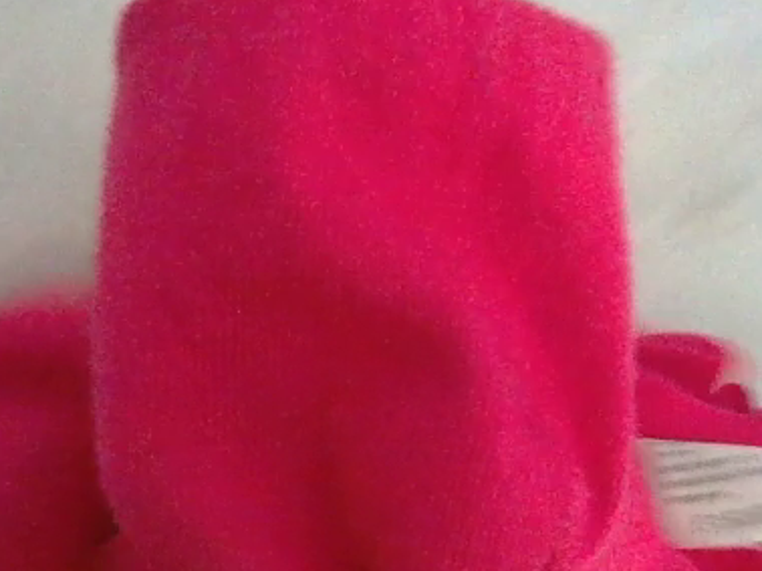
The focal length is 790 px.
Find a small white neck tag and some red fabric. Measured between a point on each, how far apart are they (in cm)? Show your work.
Small white neck tag: pixel (722, 495), depth ≈ 13.4 cm
Red fabric: pixel (323, 444), depth ≈ 6.9 cm
Offset in the image plane ≈ 6.2 cm
Depth offset = 13.4 - 6.9 = 6.5 cm
Total distance = √(offset in the image plane² + depth offset²) = √(6.2² + 6.5²) = 9.0 cm
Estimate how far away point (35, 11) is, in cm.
14.2
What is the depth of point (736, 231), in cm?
34.6
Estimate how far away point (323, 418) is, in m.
0.069
